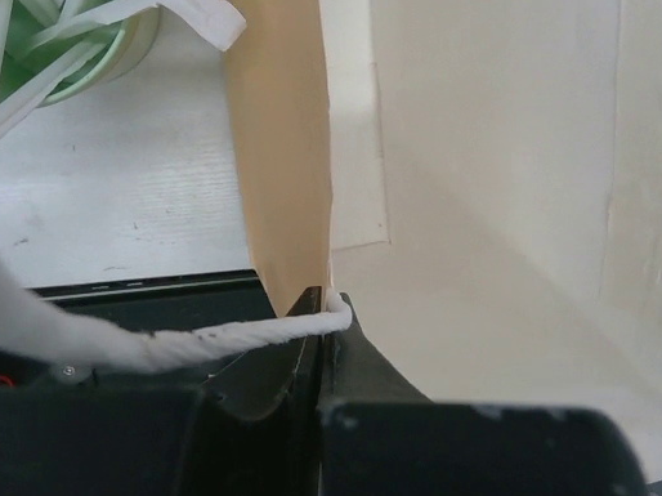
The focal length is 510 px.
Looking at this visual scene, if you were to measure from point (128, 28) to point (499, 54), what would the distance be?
275mm

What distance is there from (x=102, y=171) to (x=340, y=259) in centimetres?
18.5

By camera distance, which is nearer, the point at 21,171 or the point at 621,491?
the point at 621,491

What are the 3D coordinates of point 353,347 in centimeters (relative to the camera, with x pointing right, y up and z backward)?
(0.4, -1.9, -9.6)

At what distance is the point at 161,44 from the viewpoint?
335mm

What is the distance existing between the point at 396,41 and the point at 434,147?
83 millimetres

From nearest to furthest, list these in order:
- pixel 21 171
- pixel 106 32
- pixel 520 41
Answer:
pixel 106 32, pixel 21 171, pixel 520 41

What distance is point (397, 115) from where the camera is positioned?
38.4 centimetres

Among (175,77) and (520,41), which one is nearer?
(175,77)

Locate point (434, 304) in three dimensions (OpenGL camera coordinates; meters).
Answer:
(0.082, -0.045, -0.400)

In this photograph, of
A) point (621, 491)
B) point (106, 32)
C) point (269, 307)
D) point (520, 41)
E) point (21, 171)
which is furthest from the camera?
point (269, 307)

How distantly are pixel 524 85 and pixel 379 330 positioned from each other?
0.217 meters

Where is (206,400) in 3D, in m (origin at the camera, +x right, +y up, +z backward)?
(-0.009, -0.011, -0.038)

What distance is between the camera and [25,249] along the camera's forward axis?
0.360 m

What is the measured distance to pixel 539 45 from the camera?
1.217ft

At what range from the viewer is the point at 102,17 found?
18.4 cm

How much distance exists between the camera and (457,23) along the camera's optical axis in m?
0.361

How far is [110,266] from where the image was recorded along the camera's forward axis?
0.379 m

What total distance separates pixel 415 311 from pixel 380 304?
0.028m

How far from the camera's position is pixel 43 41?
24.2 cm

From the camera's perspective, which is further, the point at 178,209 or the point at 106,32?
the point at 178,209

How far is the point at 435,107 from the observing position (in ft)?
1.248

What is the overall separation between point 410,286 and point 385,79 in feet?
0.526
